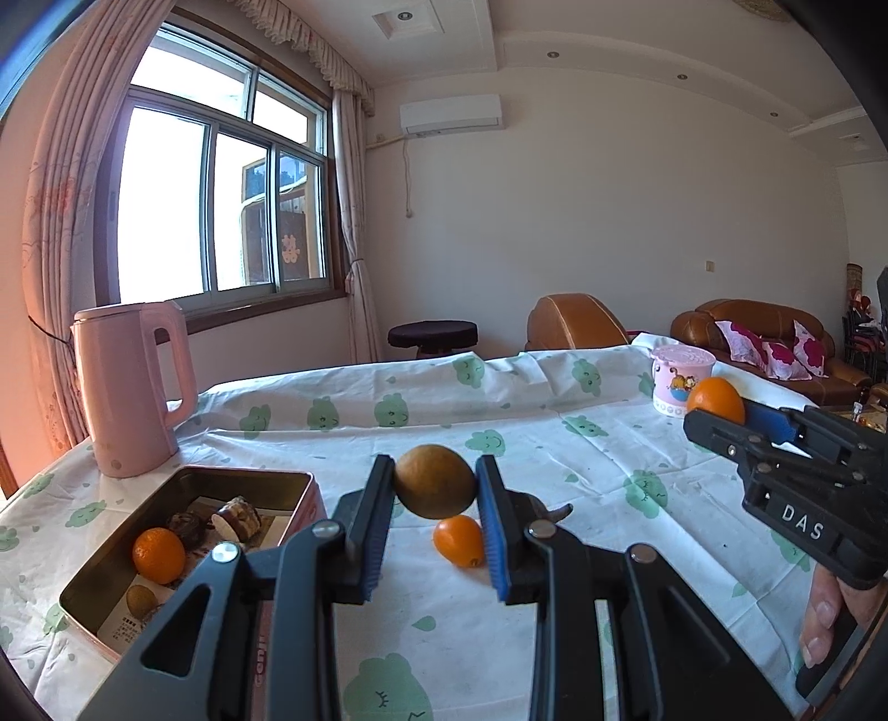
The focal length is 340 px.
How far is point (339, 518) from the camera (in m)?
0.08
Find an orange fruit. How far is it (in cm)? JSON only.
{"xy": [167, 554], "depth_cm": 16.2}
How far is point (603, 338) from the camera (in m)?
1.25
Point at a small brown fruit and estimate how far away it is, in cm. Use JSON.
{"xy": [436, 484], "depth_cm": 10.4}
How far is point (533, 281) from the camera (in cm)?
238.6
